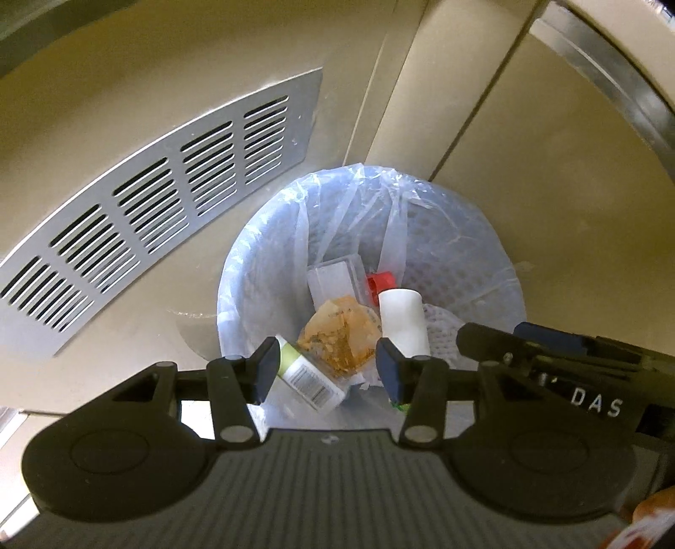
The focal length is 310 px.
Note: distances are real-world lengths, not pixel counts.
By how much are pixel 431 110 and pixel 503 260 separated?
14.3 cm

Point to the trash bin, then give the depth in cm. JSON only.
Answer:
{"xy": [253, 270], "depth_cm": 22.1}

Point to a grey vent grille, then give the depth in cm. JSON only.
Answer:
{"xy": [139, 219], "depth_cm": 13.4}

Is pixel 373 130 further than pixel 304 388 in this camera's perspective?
Yes

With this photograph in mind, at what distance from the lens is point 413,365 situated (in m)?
0.108

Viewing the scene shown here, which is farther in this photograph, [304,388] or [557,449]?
[304,388]

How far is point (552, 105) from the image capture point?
0.151 m

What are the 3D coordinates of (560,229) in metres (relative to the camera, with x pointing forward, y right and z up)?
(0.201, 0.186, 0.031)

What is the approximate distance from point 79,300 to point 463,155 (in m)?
0.291

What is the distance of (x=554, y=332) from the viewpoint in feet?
0.529

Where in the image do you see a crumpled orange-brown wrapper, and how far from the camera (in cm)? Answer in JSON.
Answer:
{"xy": [337, 338], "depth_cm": 25.6}

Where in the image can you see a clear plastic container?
[333,278]

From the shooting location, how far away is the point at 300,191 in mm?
237

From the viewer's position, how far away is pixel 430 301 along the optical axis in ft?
1.075

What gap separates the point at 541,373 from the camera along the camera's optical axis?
10.5 centimetres

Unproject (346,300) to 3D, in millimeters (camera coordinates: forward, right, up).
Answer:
(289, 16, -29)

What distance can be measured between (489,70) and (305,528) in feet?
0.830

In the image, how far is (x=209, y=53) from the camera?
94 mm

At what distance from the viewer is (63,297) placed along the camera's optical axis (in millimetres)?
117

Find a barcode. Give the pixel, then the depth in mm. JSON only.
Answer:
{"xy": [303, 376], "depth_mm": 225}

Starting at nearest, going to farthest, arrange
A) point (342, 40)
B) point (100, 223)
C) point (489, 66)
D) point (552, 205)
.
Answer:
point (100, 223) → point (342, 40) → point (489, 66) → point (552, 205)

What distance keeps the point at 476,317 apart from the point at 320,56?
249 mm
